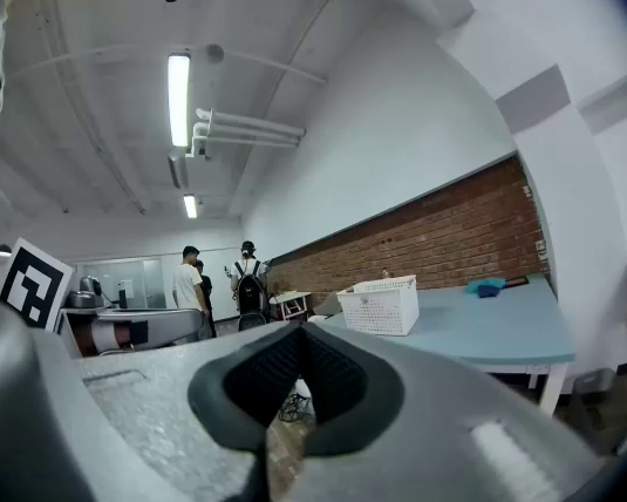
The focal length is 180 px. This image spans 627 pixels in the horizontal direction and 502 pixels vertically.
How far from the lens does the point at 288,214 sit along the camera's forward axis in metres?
2.593

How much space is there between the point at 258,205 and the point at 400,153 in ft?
10.361

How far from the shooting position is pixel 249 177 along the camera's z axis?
10.712 ft

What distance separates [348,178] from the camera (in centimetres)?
156.0

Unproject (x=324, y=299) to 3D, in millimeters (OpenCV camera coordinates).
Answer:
(146, 654, 2366)

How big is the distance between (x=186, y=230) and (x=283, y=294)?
3545 millimetres

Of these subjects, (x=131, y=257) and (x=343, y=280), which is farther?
(x=131, y=257)

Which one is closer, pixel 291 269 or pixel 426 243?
pixel 426 243

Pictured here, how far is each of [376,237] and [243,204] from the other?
3.897 metres

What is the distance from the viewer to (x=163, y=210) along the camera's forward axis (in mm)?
3889

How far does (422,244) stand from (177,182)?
10.879ft

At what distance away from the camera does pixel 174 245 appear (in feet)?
13.053

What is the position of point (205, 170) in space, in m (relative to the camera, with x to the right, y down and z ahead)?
(-2.024, -1.499, 2.775)

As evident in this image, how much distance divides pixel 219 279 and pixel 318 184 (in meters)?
3.989

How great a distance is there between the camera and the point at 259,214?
364.1 centimetres

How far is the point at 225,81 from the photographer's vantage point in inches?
53.59

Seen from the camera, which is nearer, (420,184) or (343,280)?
(420,184)

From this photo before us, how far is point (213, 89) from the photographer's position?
141.2cm

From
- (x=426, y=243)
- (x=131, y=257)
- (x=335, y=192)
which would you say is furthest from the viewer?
(x=131, y=257)

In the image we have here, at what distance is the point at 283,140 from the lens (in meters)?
2.000

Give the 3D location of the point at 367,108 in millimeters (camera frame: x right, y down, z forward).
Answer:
(489, -1200, 1224)

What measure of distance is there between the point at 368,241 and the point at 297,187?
125.8 cm

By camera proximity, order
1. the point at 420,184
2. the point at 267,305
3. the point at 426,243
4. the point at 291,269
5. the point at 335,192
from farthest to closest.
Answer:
the point at 291,269, the point at 267,305, the point at 335,192, the point at 426,243, the point at 420,184
